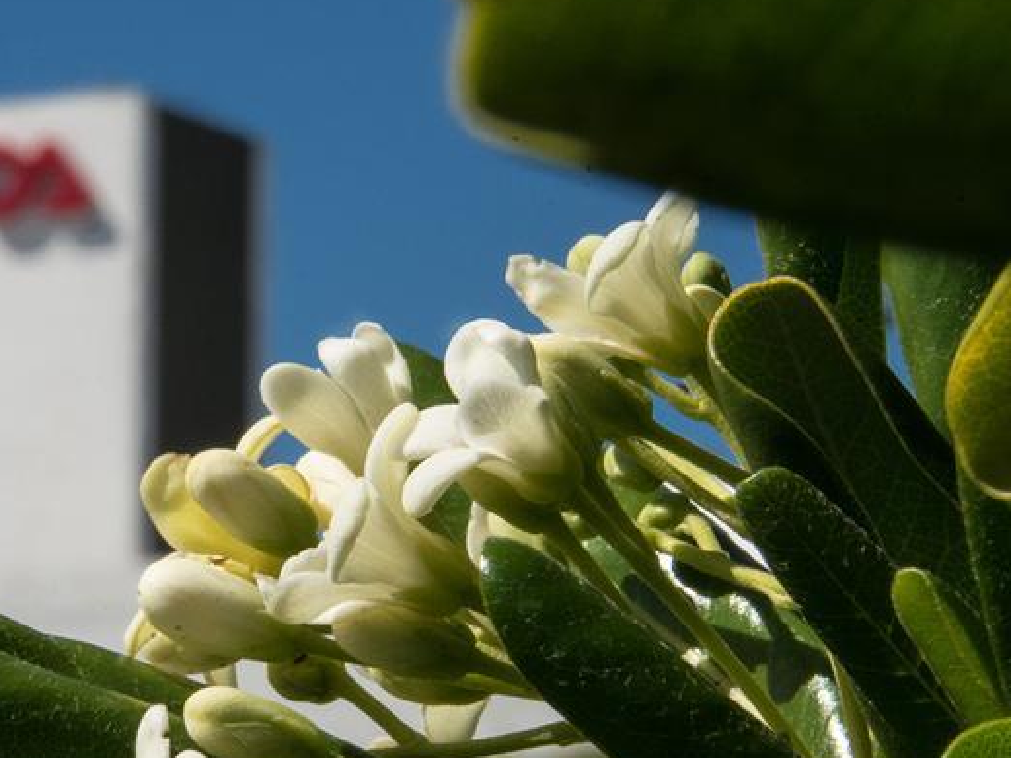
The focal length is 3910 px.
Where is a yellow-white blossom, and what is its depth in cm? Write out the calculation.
Pixel: (624, 291)
Edge pixels: (509, 283), (715, 295)
Span in pixels = √((715 - 509)² + (295 - 283)²) = 206 px
Actual span ≈ 1.5 cm
Distance from the camera = focal length × actual span / span in pixels = 3910 × 1.5 / 206 = 28.5 cm
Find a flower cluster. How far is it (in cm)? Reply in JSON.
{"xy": [408, 548], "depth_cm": 27.6}
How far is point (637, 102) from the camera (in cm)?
16.7
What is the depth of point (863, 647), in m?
0.26
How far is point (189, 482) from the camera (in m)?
0.28
